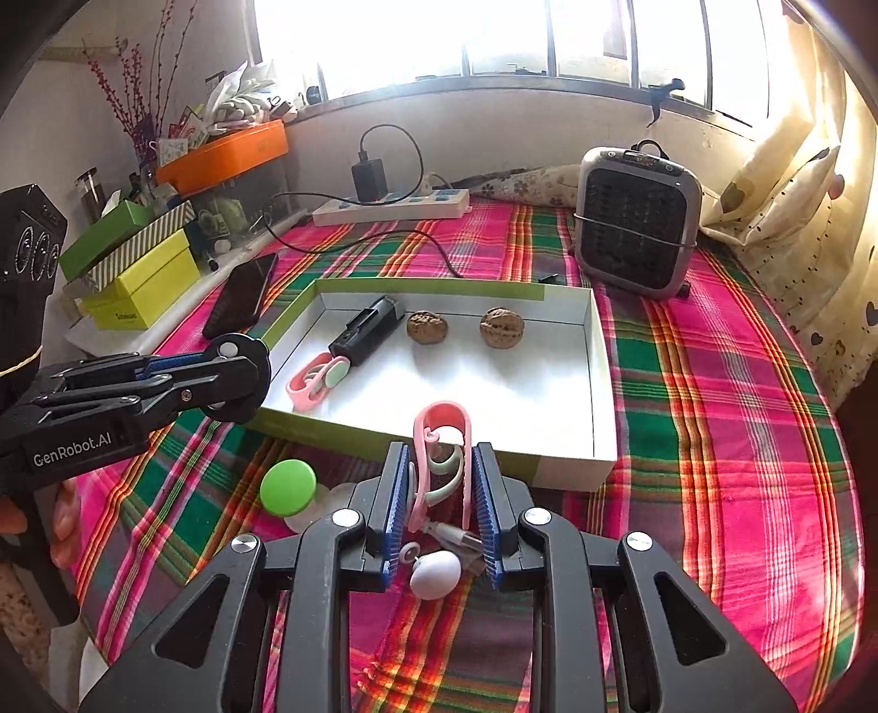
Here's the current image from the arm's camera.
What does the pink clip at (309, 387) measure lengthwise?
My estimate is 0.047 metres.

Which one's nearer, the green disc or the shallow green-and-white cardboard tray?
The green disc sits closer.

